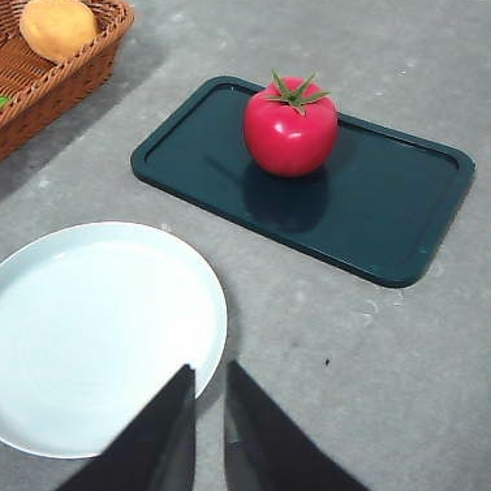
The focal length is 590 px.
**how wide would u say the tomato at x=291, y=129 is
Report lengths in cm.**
The tomato at x=291, y=129: about 7.5 cm.

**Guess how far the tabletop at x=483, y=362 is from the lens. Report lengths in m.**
That's 0.390 m.

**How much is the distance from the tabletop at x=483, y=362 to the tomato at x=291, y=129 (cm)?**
Around 21.4 cm.

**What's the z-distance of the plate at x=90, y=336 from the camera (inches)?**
I'd estimate 16.2 in.

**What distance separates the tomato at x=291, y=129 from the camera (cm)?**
Its depth is about 45.5 cm.

